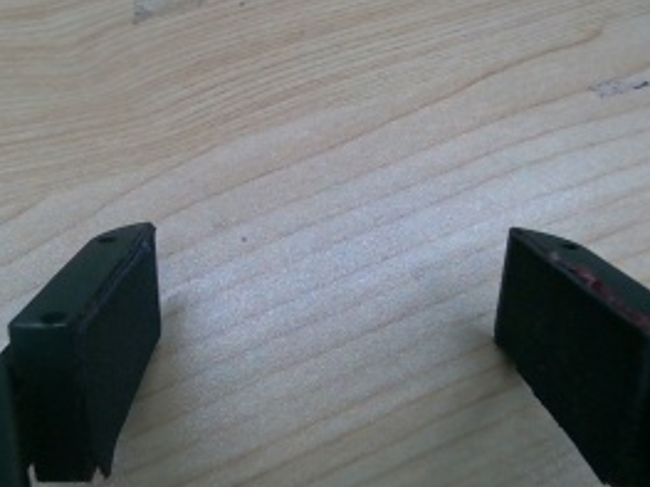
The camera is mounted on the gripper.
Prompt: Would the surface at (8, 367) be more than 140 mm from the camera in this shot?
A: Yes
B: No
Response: B: No

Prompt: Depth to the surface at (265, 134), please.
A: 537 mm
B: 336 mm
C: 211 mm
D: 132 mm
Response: D: 132 mm

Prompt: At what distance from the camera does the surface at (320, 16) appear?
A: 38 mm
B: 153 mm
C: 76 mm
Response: B: 153 mm

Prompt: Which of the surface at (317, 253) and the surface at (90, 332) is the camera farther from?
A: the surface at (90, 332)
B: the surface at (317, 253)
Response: B: the surface at (317, 253)

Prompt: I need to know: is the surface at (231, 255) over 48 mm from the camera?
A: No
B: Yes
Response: B: Yes

